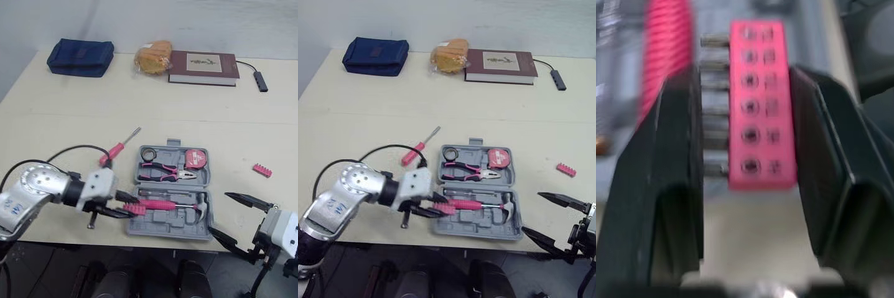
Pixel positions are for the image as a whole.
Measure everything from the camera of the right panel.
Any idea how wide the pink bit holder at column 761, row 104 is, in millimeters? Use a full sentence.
To fit around the pink bit holder at column 761, row 104, the fingers should spread 15 millimeters.
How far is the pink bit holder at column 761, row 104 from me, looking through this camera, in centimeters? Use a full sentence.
Seen from the camera, the pink bit holder at column 761, row 104 lies at a depth of 8.4 centimeters.
